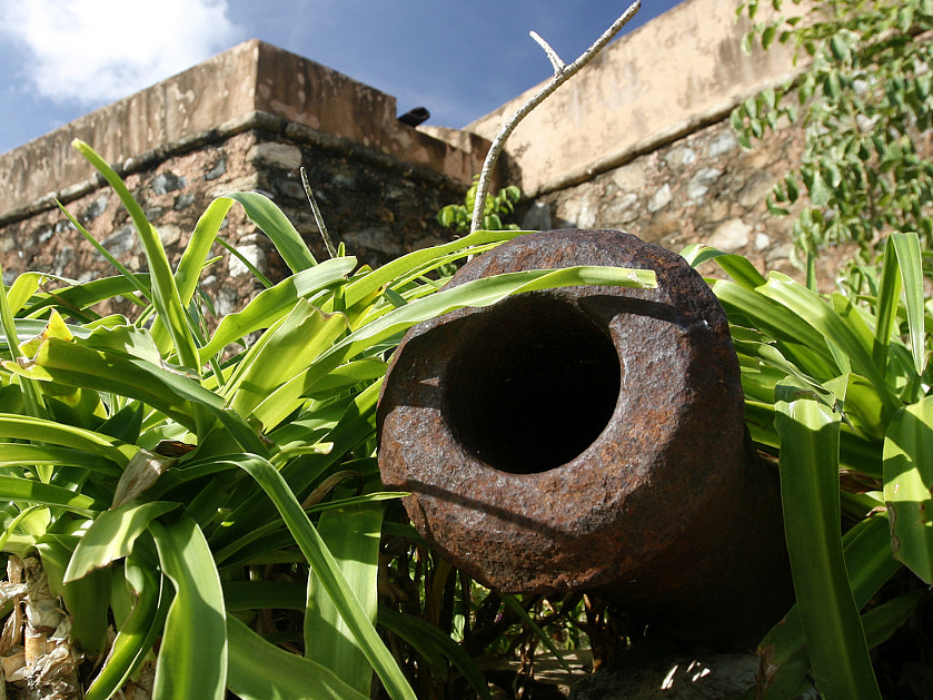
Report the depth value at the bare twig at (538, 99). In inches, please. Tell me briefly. It's roughly 50.9 inches from the lens.
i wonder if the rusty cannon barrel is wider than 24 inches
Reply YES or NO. NO
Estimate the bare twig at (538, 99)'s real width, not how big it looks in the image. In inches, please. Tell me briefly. Something like 0.6 inches.
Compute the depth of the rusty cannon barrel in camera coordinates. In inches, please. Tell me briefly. Somewhere near 32.5 inches.
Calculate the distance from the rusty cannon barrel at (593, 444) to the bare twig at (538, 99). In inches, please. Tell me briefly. 24.2 inches
